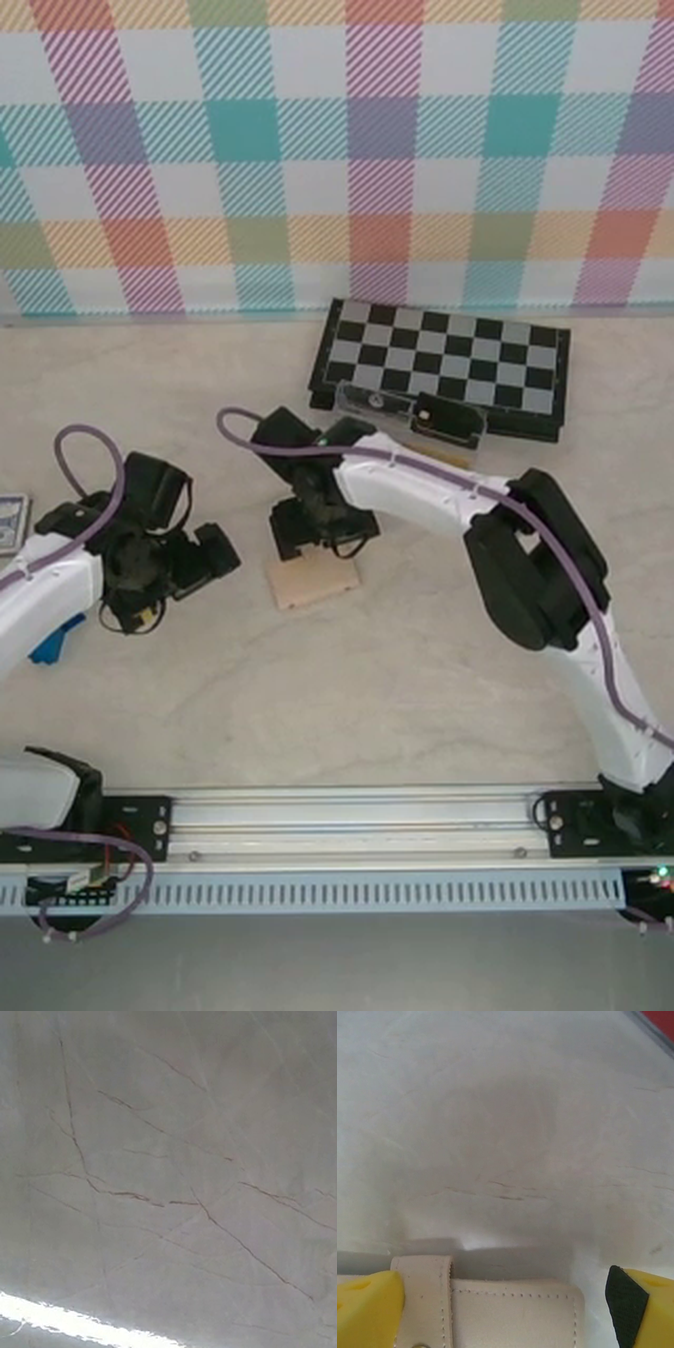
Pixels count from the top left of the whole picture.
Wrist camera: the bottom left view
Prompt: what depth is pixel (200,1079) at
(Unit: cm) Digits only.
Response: 14.6

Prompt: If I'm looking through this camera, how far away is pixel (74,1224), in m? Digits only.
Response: 0.148

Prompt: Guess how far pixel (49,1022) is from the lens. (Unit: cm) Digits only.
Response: 13.5

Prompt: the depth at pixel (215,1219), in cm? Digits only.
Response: 15.6

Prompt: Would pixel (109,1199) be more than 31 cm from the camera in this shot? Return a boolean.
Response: false

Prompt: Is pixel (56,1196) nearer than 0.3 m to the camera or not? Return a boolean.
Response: true

